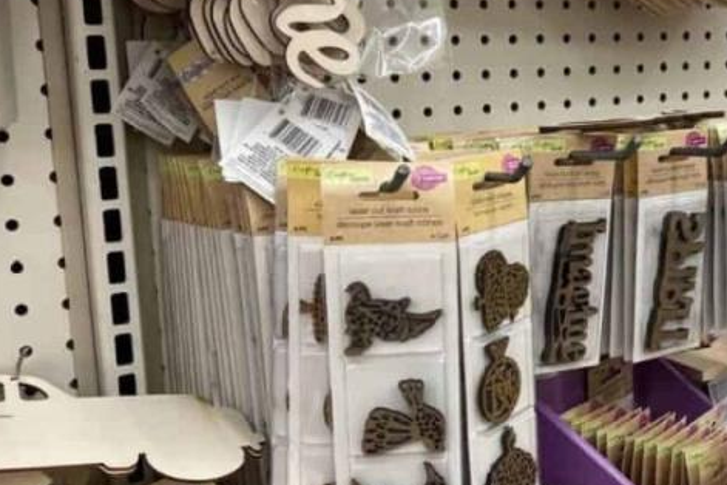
Judging by the image, how wide do you think the wooden letter cutout at [675, 280] is? Report lengths in cm. Digits only.

2.6

Judging by the image, how wide do you think the wooden word cutout at [570, 294] is? Report lengths in cm. Digits only.

3.2

In the real world, how long is the wooden letter cutout at [675, 280]? Report lengths in cm. Digits only.

8.9

